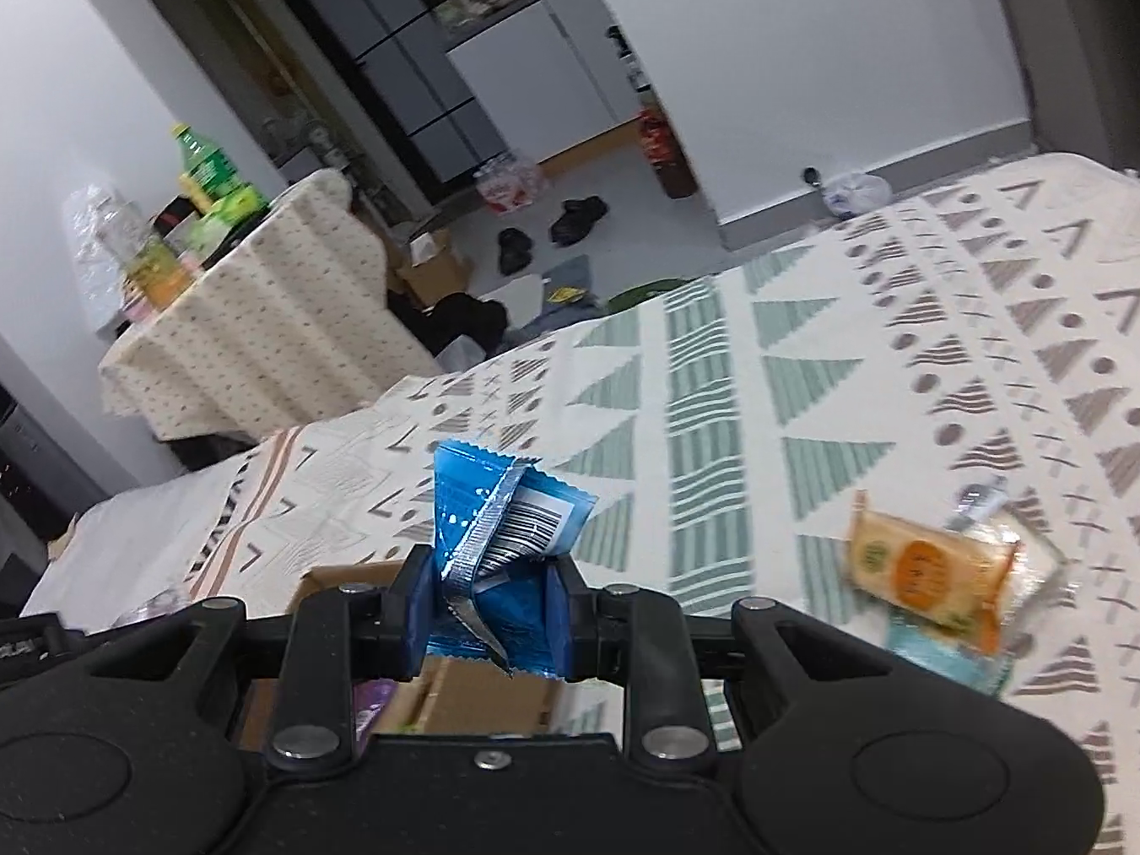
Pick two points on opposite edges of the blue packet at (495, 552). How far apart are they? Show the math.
True span ≈ 4.5 cm
Opposite edges: (469, 656), (520, 458)
Apparent span = √((520 - 469)² + (656 - 458)²) = 204 px
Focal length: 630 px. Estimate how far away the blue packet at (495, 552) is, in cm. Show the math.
Depth = focal length × true span / apparent span = 630 × 4.5 / 204 = 13.9 cm
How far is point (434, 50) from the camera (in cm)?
283.9
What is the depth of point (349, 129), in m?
3.135
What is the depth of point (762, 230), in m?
1.406
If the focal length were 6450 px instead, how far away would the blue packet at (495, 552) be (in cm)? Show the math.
Depth = focal length × true span / apparent span = 6450 × 4.5 / 204 = 142.3 cm
